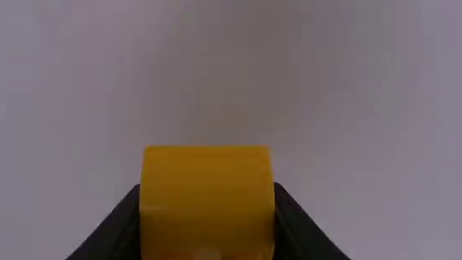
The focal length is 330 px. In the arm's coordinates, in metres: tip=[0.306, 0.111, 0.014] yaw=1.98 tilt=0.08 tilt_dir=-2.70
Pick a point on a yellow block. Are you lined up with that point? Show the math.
Yellow block: pixel (207, 198)
Where the gripper would land: (210, 202)
Offset right in the image ≈ 0.000 m
Offset up in the image ≈ 0.013 m
Image right, in the arm's axes = (cos(yaw), sin(yaw)) = (cos(1.98), sin(1.98)) = (-0.398, 0.917)
Image up, in the arm's axes = (-sin(yaw), cos(yaw)) = (-0.917, -0.398)
Move = offset right × image right + offset up × image up = 0.000 × (-0.398, 0.917) + 0.013 × (-0.917, -0.398) = (-0.012, -0.005) m
Goal = tip + move = (0.306, 0.111) + (-0.012, -0.005) = (0.294, 0.106) m
Distance to move = √((-0.012)² + (-0.005)²) = 0.013 m
Lined up (within 0.02 m)? 0.013 < 0.02, so yes
